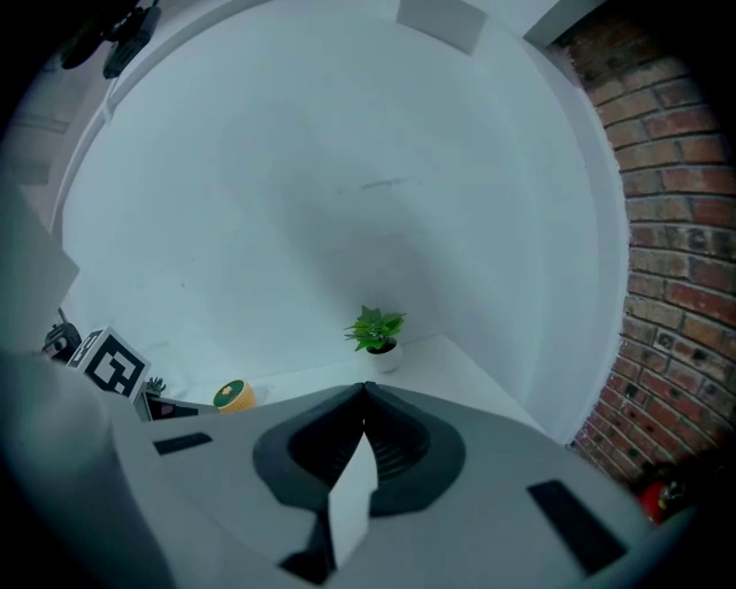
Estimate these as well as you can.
I'm trying to tell which is farther from the camera, the point at (512, 206) or the fan located at (232, 397). Use a full sentence.
Checking the point at (512, 206) against the fan located at (232, 397), the farther from the camera turns out to be the point at (512, 206).
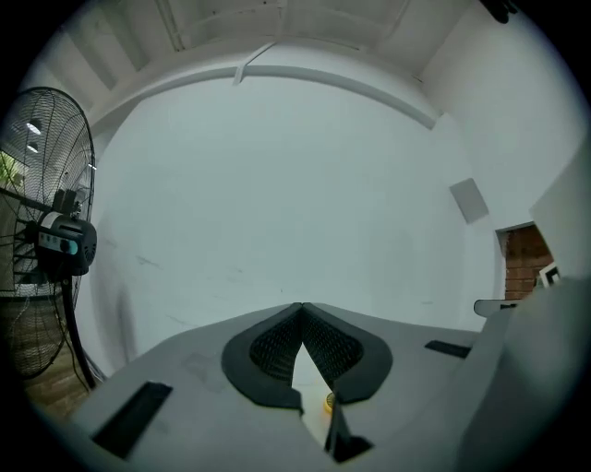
I'm trying to tell which is farther from the camera, the point at (349, 210) or the point at (283, 292). Use a full sentence.
Checking the point at (349, 210) against the point at (283, 292), the farther from the camera turns out to be the point at (349, 210).
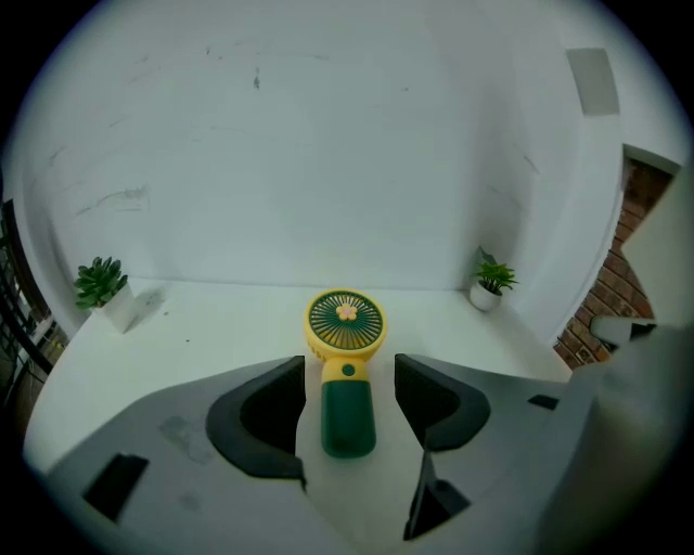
I'm trying to tell which is farther from the camera, the point at (455, 179) or the point at (307, 137). Use a full sentence.
Checking the point at (455, 179) against the point at (307, 137), the farther from the camera turns out to be the point at (455, 179).
